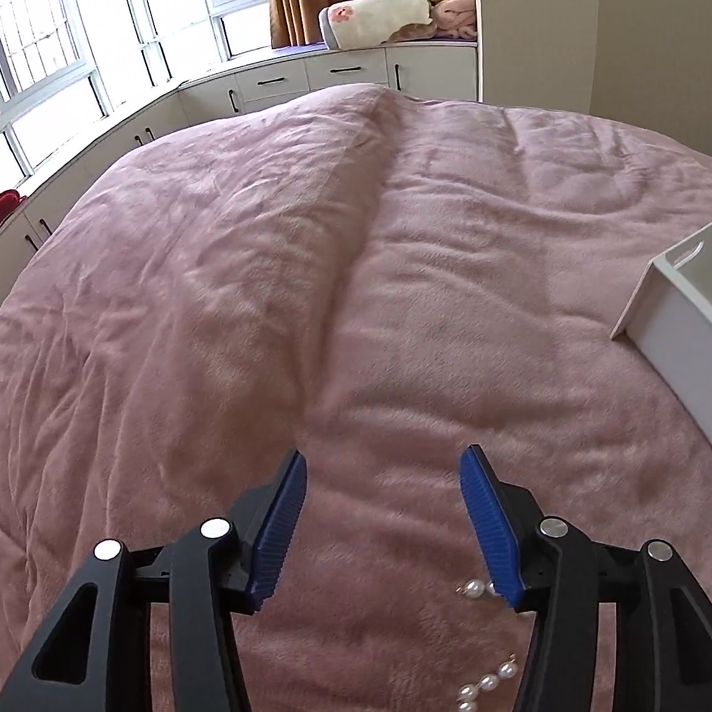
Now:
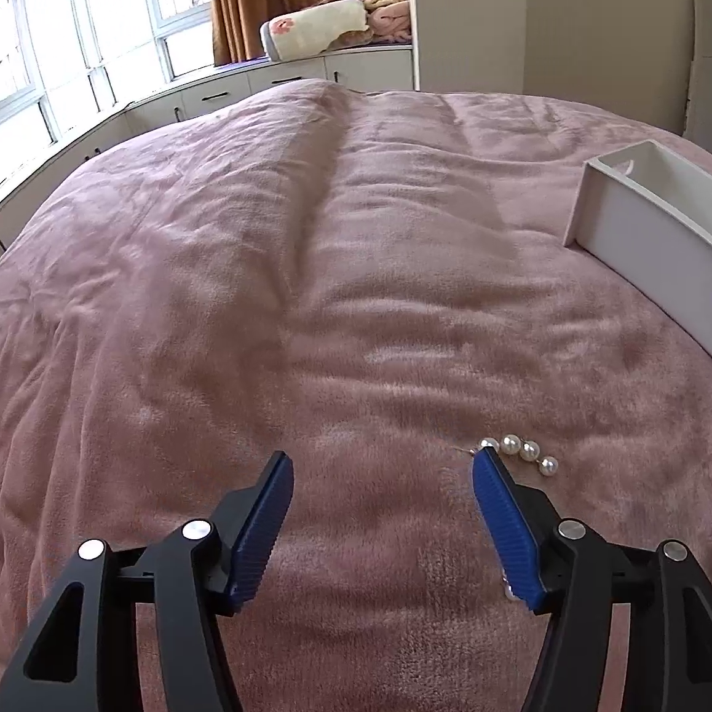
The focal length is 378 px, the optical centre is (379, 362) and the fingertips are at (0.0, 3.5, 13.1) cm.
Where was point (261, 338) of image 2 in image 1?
[276, 437]
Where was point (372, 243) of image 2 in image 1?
[400, 336]
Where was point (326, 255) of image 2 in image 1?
[351, 343]
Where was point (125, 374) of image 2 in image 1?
[146, 455]
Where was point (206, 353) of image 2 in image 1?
[221, 450]
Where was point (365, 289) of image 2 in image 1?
[385, 397]
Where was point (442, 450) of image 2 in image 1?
[430, 586]
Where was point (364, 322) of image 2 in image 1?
[378, 436]
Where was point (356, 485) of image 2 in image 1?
[346, 607]
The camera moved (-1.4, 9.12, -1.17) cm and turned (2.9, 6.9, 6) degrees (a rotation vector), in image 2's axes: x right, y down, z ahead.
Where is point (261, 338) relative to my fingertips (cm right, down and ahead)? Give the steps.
In image 1: (276, 437)
Lens distortion: small
Corrected for the turn = (276, 437) rotated by (-2.9, -6.9, -6) degrees = (234, 474)
Disparity in y = 474 - 338 = 136 px
Pixels from centre = 474 - 362 = 112 px
Depth = (focal length * move down - pixels from centre * move ahead) / disparity = (378 * 9.12 - 112 * (-1.17)) / 136 = (3447.36 - (-131.04)) / 136 = 3578.4 / 136 = 26.3 cm
Right of the camera ~ -8.5 cm
Down from the camera ~ -1.7 cm
Offset = (right, down, depth) - fingertips = (-8.5, -1.7, 26.3) - (0.0, 3.5, 13.1) = (-8.5, -5.2, 13.2) cm
Between the fingers? no
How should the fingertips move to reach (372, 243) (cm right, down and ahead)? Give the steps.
In image 1: (400, 336)
Lens distortion: small
Corrected for the turn = (400, 336) rotated by (-2.9, -6.9, -6) degrees = (353, 355)
Disparity in y = 355 - 243 = 112 px
Pixels from centre = 355 - 362 = -7 px
Depth = (focal length * move down - pixels from centre * move ahead) / disparity = (378 * 9.12 - (-7) * (-1.17)) / 112 = (3447.36 - 8.19) / 112 = 3439.17 / 112 = 30.7 cm
Right of the camera ~ -0.6 cm
Down from the camera ~ -10.0 cm
Offset = (right, down, depth) - fingertips = (-0.6, -10.0, 30.7) - (0.0, 3.5, 13.1) = (-0.6, -13.5, 17.6) cm
Between the fingers? no
